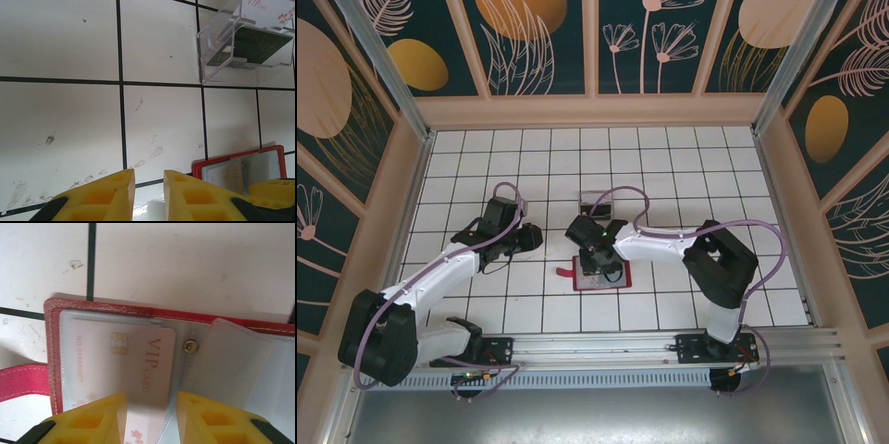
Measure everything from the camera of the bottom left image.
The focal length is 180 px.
How far away from the viewer does the pale pink VIP credit card at (138, 356) sit? -> About 9.2 cm
Please report the distance between the lens and pixel (42, 391). -> About 11.5 cm
If I'm looking through this camera, how far away is pixel (36, 243)? -> About 9.1 cm
Can you tell if pixel (262, 411) is more than 5 cm away from the camera? -> Yes
